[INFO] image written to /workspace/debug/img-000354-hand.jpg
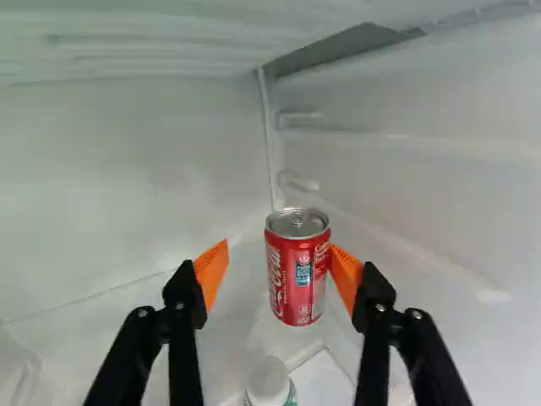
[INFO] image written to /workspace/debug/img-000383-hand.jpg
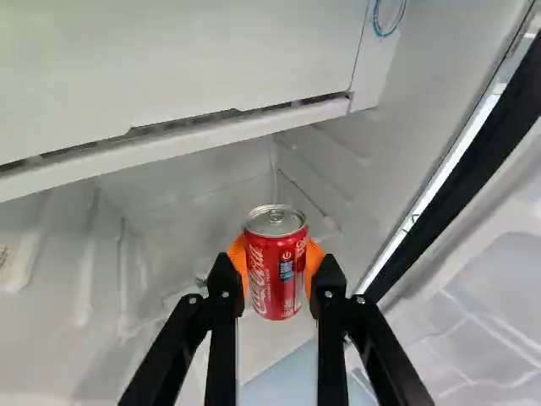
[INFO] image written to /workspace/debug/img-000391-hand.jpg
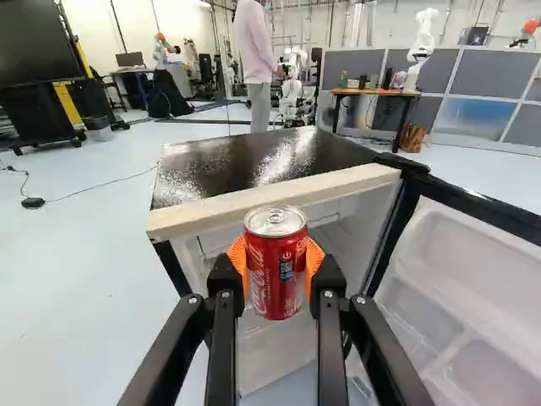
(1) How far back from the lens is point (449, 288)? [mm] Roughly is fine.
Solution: 353 millimeters
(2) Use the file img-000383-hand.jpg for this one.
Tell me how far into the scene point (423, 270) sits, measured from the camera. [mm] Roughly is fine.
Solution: 253 millimeters
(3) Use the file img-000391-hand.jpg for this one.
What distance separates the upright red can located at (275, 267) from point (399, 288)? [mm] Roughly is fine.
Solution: 378 millimeters
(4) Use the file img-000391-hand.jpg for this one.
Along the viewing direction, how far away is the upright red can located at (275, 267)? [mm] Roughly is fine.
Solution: 168 millimeters
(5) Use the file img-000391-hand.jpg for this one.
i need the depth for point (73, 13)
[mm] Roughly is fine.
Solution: 4081 millimeters
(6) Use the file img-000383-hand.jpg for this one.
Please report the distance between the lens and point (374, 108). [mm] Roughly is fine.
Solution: 253 millimeters
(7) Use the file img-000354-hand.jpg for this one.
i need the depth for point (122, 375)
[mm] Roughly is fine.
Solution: 83 millimeters
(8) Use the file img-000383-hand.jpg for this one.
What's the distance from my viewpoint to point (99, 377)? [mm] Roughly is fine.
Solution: 213 millimeters
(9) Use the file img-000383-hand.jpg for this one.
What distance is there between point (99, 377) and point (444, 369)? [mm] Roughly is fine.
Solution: 430 millimeters
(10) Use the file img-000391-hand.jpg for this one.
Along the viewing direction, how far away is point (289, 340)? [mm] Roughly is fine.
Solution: 709 millimeters
